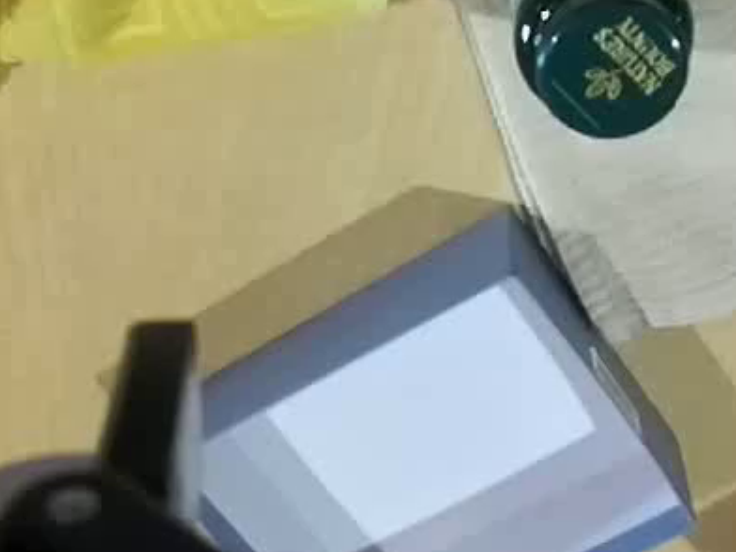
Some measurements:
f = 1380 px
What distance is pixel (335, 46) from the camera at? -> 484 mm
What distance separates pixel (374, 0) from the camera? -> 447 mm
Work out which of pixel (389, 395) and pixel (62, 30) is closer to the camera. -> Pixel (62, 30)
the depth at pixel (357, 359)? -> 503 mm
